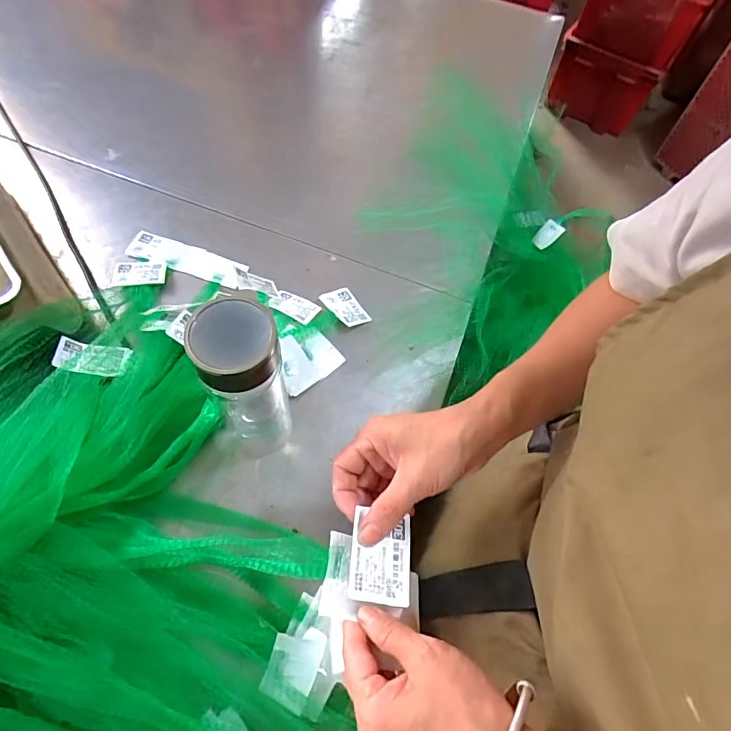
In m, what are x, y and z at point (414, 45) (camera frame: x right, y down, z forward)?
(0.092, -0.607, 0.842)

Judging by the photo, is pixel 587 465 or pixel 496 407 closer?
pixel 587 465

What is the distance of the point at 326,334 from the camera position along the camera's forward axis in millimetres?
537

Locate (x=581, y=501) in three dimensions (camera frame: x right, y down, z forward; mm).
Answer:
(122, 77, 262)

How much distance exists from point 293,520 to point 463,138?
71.4 cm

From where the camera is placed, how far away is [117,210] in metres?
0.611

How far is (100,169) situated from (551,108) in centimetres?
173.1

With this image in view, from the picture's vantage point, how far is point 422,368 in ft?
1.782

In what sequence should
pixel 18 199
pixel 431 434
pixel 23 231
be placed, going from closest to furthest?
pixel 431 434, pixel 23 231, pixel 18 199

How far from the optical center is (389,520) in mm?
303

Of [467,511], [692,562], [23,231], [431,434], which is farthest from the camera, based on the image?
[23,231]

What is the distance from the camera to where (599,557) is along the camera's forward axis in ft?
0.793

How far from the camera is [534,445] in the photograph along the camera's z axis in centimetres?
40.6

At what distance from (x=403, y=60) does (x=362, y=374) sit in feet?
2.118

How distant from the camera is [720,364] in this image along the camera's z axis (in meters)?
0.193

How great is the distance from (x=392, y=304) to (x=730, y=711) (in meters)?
0.469

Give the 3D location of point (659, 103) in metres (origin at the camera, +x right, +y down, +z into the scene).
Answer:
(1.230, -1.099, 1.895)

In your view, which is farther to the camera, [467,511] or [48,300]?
[48,300]

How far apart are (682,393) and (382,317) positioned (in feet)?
1.270

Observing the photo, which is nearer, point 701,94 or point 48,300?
point 48,300

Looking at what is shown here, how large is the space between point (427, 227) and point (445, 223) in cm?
2.6

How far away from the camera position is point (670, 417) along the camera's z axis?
210 millimetres

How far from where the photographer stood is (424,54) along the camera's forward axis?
2.815 ft
